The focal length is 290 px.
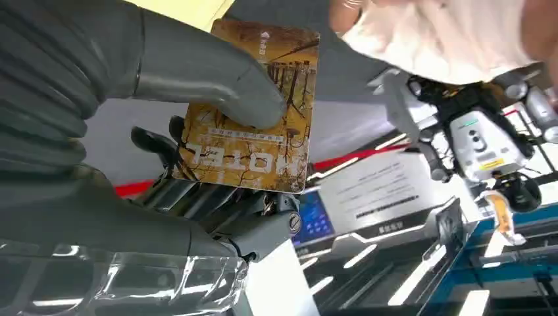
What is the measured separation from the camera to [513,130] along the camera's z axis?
4.544 ft

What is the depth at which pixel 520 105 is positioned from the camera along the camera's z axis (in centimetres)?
136.7

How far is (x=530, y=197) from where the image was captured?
56.50 inches

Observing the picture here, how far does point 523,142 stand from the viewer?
137.4 centimetres

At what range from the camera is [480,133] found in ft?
4.686

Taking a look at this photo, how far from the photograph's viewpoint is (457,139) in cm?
150.0

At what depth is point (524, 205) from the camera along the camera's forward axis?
145.6 cm

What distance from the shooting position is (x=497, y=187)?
1.490 m

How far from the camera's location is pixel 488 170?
143.8cm
